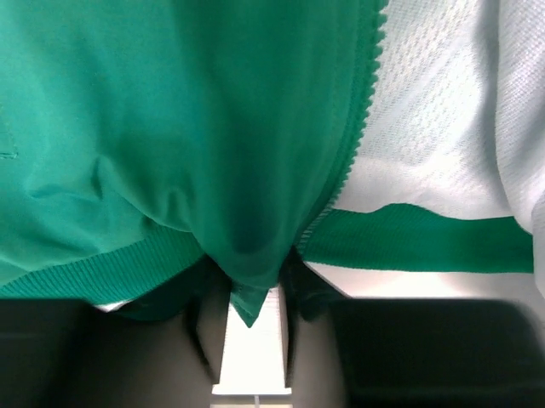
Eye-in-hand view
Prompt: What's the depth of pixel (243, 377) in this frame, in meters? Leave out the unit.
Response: 0.235

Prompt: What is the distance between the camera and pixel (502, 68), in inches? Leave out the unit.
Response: 3.6

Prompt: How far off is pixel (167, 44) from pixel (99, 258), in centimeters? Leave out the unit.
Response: 8.4

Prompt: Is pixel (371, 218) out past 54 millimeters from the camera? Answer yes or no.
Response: Yes.

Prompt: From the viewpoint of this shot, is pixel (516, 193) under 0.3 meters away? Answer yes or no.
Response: Yes.

